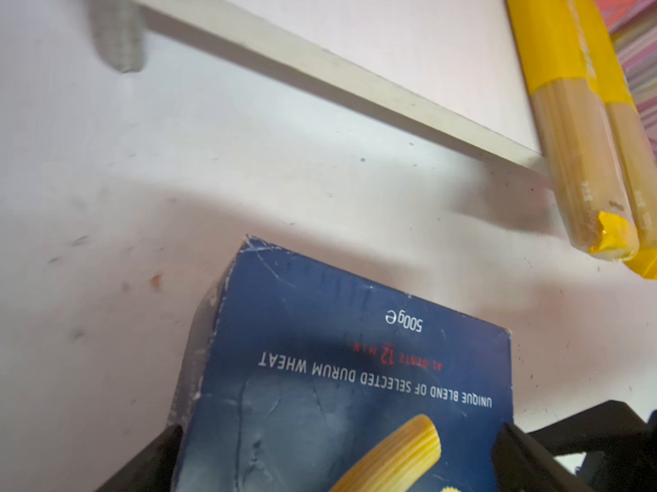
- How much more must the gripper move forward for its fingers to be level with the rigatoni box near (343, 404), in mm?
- 11 mm
